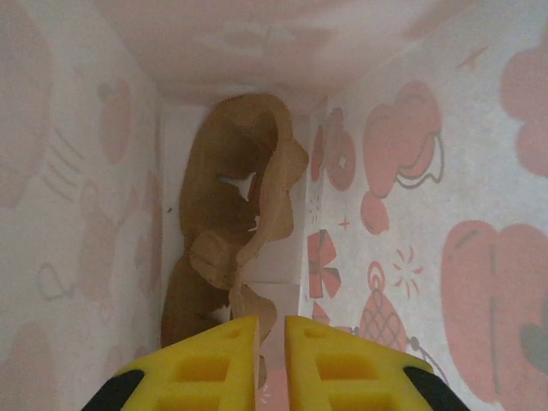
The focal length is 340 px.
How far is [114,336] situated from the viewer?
15.6 centimetres

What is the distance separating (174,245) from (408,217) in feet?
0.597

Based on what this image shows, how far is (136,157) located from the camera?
0.576 ft

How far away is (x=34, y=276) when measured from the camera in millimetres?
91

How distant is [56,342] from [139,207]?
0.305 ft

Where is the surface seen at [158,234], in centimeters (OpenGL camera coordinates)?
(-7.9, -2.0, -24.0)

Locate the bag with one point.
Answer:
[411, 171]

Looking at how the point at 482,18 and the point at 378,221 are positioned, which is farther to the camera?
the point at 378,221

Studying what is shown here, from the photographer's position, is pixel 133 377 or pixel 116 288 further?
pixel 116 288

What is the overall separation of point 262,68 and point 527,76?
0.109m

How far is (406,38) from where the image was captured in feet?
0.380

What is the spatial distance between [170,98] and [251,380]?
0.209m

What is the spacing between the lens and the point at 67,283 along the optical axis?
110 millimetres

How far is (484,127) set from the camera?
9.4cm

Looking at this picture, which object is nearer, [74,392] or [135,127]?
[74,392]

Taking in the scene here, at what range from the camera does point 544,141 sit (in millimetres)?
77

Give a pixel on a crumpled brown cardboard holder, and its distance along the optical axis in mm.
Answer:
(231, 231), 224 mm

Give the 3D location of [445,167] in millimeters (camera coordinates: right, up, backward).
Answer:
(59, 13, -111)

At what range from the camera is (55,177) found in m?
0.098
